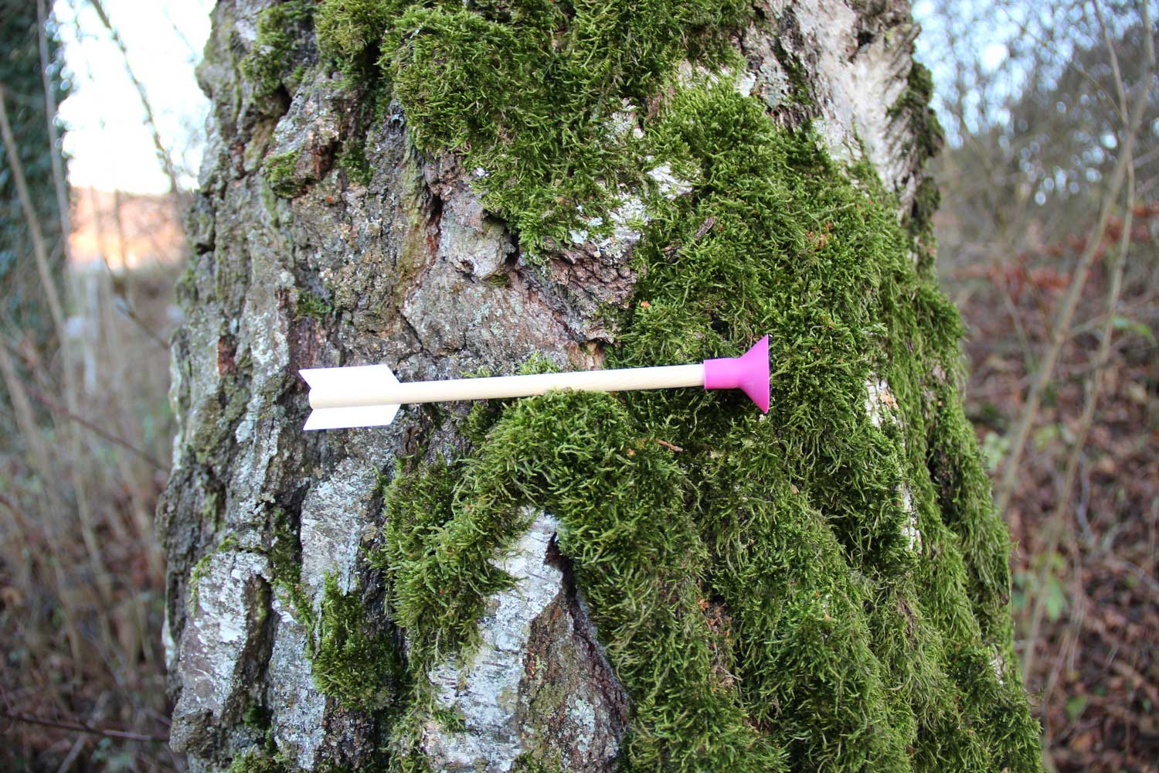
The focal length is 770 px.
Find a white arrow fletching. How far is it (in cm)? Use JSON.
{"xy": [341, 386], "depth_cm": 48.9}
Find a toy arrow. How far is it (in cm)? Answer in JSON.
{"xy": [386, 392], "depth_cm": 48.1}
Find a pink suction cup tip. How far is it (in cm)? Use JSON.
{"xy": [742, 373], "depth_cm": 46.7}
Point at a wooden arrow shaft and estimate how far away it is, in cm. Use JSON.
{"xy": [508, 385], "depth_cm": 46.6}
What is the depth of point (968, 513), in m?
0.586
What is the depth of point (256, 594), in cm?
53.4
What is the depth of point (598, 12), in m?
0.497
